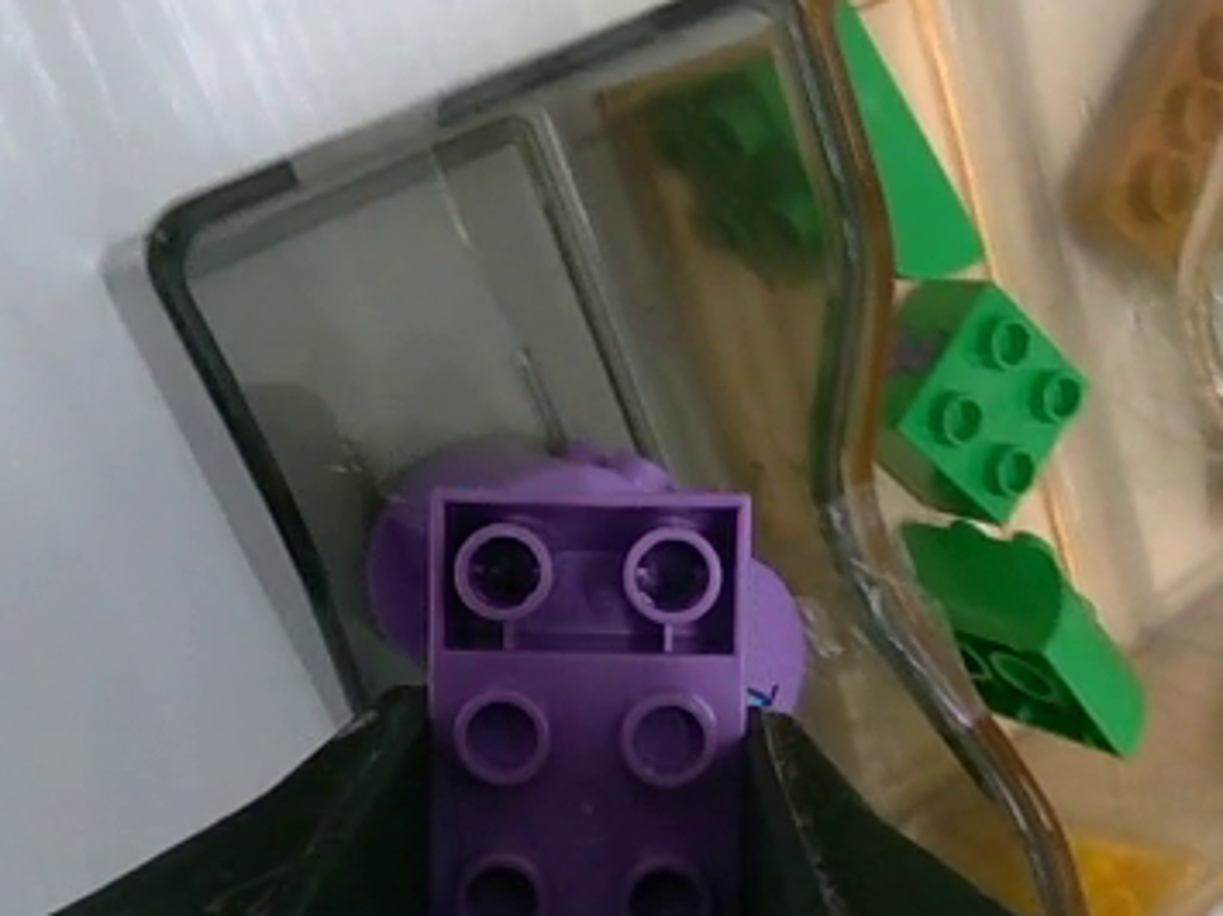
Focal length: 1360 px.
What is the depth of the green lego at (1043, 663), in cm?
23.9
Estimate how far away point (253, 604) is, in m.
0.20
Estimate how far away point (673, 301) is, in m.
0.22
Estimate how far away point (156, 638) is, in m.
0.20
